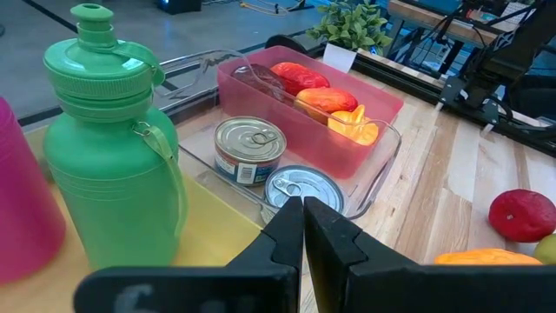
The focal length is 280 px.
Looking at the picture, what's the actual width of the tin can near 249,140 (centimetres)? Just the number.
8.1
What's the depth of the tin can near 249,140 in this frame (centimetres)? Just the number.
33.8
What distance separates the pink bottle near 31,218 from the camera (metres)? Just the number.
0.201
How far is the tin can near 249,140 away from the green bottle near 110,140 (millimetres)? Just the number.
195
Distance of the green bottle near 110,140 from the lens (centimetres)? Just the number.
15.3
